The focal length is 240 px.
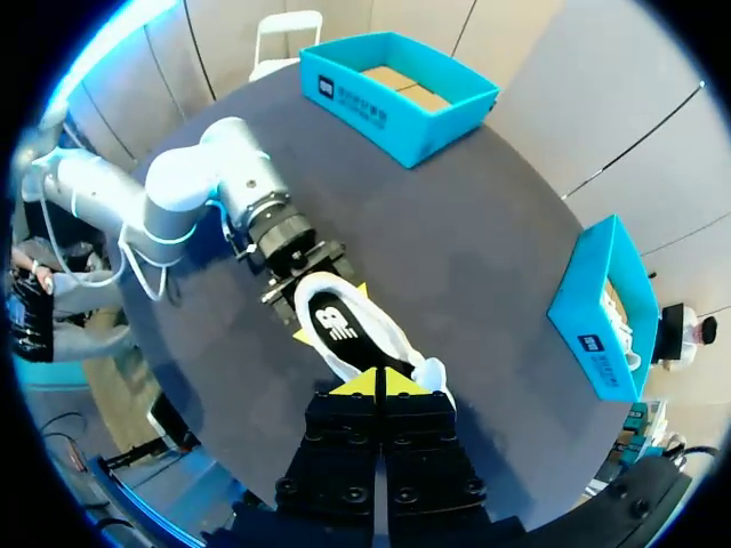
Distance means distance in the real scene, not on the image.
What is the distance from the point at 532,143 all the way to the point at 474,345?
161.1 centimetres

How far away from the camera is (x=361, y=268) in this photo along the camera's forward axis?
1.239ft

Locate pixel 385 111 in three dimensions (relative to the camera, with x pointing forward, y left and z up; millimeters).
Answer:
(348, -7, 299)

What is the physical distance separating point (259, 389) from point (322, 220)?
11.56 inches

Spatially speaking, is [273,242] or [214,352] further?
[214,352]

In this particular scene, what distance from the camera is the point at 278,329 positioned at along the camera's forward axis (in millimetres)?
338

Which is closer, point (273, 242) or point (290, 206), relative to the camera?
point (273, 242)

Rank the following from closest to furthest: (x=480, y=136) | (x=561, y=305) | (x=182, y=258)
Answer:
(x=182, y=258) < (x=561, y=305) < (x=480, y=136)

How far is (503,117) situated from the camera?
1.213 m

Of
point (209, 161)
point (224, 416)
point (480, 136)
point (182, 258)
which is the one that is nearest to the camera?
point (209, 161)

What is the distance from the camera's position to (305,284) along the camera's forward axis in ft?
0.800

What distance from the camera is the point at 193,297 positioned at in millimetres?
323

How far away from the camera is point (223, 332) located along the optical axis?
1.052 ft

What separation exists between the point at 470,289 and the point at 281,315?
0.304m

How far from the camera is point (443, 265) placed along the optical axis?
1.311 feet

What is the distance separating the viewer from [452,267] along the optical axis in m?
0.401

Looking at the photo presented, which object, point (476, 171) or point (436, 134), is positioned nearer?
point (436, 134)

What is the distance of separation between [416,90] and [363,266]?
1.720 ft

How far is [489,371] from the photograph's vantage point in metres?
0.369

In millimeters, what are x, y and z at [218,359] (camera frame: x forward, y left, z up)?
(309, 263, -126)

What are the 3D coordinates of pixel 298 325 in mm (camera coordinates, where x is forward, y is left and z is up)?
(298, 108, -59)

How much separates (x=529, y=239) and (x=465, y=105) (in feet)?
1.004

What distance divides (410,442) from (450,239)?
386 mm
